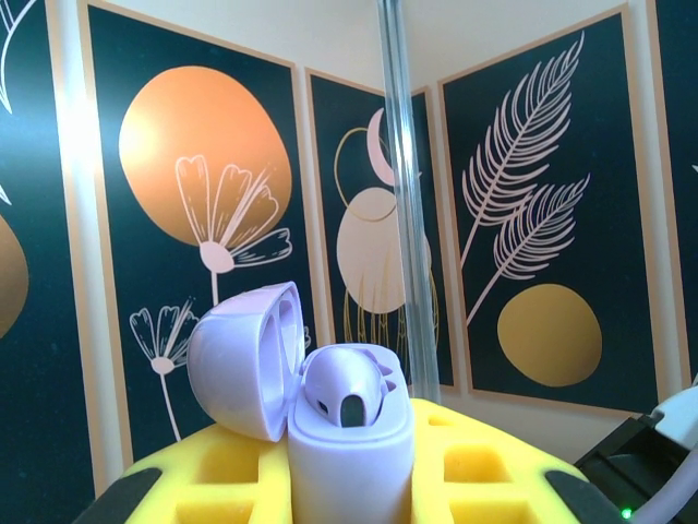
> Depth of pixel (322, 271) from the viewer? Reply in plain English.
Close to 29.6 inches.
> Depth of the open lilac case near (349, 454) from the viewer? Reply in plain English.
Close to 2.3 inches.
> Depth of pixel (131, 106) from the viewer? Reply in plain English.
Close to 21.2 inches.
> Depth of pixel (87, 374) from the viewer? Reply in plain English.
Close to 19.1 inches.
